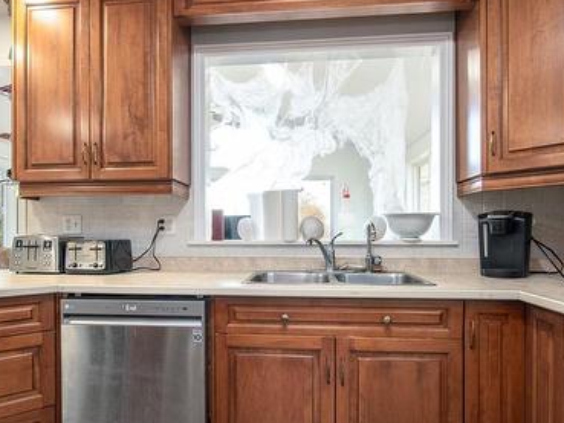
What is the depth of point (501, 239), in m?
1.787
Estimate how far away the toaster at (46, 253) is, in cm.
197.9
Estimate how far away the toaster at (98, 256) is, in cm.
196.5
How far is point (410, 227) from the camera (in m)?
2.070
